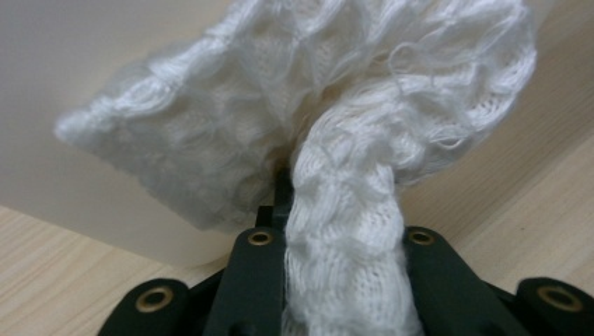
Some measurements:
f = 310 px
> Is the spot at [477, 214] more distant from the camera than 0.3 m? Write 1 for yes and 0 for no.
0
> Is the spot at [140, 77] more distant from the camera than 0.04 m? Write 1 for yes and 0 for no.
1
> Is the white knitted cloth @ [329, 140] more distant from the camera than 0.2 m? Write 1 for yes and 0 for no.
0
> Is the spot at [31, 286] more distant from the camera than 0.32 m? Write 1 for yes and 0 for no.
0
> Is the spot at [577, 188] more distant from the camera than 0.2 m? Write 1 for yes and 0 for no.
0
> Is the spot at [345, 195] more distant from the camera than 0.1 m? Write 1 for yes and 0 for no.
0
